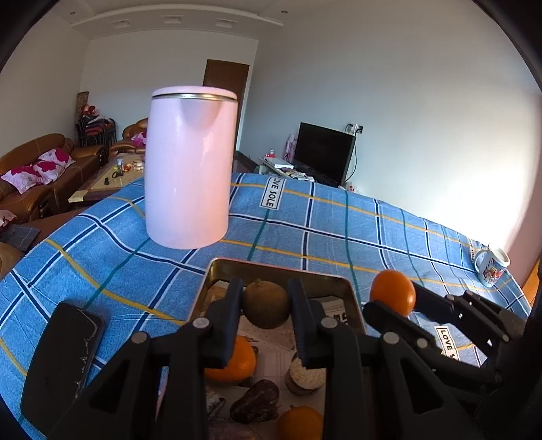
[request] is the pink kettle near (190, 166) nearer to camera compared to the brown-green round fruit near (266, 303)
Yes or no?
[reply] No.
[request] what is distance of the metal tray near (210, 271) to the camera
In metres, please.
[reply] Roughly 0.198 metres.
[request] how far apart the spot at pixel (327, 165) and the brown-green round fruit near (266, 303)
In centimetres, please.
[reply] Roughly 180.4 centimetres.
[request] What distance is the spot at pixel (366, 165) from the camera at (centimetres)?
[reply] Roughly 150.1 centimetres.
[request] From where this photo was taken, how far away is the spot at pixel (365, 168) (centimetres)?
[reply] Roughly 152.1 centimetres.
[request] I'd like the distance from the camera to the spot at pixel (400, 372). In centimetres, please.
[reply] Roughly 4.6 centimetres.
